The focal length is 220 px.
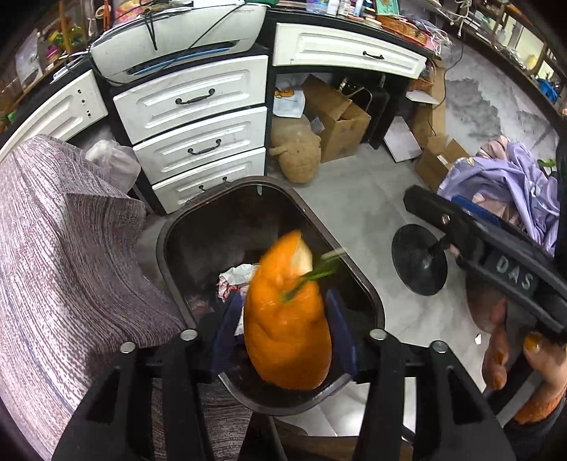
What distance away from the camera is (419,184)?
114.4 centimetres

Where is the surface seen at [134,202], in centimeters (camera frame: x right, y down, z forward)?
(-17.2, -4.1, 20.5)

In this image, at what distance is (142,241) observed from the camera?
2.560ft

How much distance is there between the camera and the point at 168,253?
26.2 cm

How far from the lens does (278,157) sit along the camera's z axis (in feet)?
2.871

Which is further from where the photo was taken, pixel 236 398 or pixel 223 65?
pixel 223 65

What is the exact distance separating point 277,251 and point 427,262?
3.448 feet

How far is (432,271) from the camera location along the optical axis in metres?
0.865

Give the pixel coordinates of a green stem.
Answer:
(318,271)

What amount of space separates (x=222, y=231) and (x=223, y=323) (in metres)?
0.299

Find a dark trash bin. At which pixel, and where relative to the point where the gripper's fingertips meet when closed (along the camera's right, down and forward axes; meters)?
(368, 294), offset (0.106, 0.036, 0.123)

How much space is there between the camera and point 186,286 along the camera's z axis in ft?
0.967

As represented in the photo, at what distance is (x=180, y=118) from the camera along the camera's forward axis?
50.3cm

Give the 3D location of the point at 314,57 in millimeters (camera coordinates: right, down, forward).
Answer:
(95, -569, 505)

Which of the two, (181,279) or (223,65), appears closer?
(181,279)

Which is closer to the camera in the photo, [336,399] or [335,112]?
[336,399]

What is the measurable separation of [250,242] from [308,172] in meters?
0.576

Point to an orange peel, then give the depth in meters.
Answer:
(287, 319), 0.092 meters

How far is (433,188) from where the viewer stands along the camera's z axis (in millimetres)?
1116

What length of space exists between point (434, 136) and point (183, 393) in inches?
62.28
